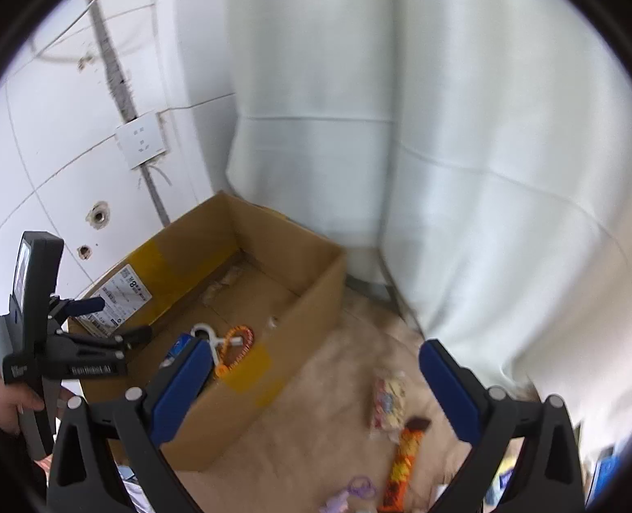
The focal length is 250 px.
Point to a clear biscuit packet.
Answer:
(390,403)

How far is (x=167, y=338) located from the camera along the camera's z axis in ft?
1.18

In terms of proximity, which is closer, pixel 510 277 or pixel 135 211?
pixel 510 277

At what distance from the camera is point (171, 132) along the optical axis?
382 mm

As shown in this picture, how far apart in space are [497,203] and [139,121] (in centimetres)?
53.0

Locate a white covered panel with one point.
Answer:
(436, 154)

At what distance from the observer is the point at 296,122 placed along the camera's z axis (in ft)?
0.67

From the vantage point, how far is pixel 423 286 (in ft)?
0.87

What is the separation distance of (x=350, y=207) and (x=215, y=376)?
0.29 m

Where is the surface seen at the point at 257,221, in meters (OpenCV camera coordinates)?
(-0.084, -0.051, 0.356)

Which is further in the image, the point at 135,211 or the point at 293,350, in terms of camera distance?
the point at 135,211

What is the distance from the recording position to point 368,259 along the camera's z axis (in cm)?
33.7

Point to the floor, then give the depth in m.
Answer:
(306, 430), 0.269 m

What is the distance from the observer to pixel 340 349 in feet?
1.16

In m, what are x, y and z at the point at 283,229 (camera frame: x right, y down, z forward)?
(-0.043, -0.035, 0.325)

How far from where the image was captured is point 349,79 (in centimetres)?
16.2

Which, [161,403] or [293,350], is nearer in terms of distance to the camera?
[161,403]

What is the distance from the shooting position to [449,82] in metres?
0.12

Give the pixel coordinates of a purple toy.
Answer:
[336, 505]

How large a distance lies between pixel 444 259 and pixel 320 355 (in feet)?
0.73

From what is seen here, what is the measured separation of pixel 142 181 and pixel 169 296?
23.6cm

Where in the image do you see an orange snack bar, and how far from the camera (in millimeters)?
(402, 468), 208 millimeters
